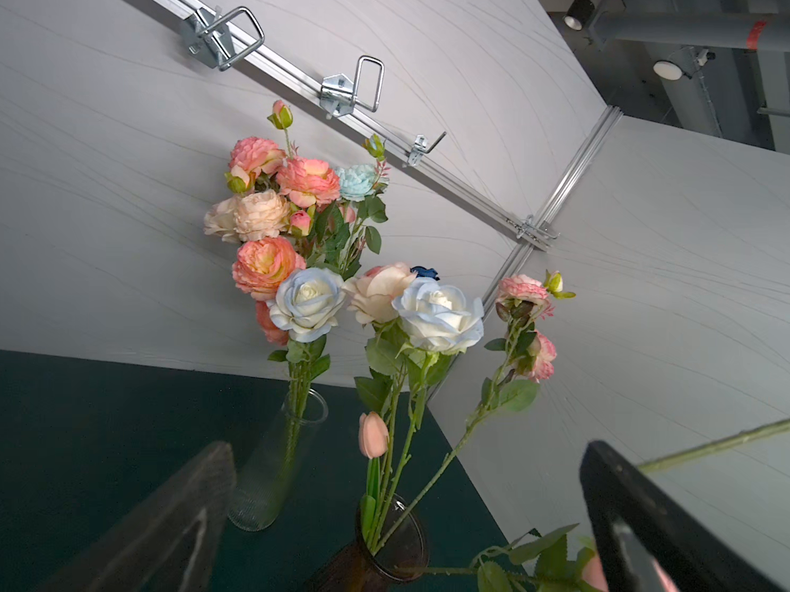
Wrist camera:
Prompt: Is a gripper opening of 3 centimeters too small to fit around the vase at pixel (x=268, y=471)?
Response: yes

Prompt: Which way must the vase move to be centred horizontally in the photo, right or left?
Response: right

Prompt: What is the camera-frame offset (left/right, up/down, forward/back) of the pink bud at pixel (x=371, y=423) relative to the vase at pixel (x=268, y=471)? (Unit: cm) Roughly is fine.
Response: right: 16 centimeters / up: 11 centimeters / back: 11 centimeters

